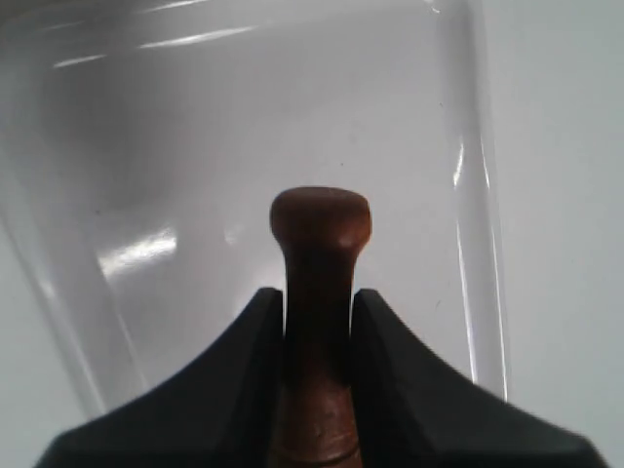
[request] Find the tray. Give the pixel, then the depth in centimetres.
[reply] (195, 145), 18 centimetres
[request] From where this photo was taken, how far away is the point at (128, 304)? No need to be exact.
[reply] 18 centimetres
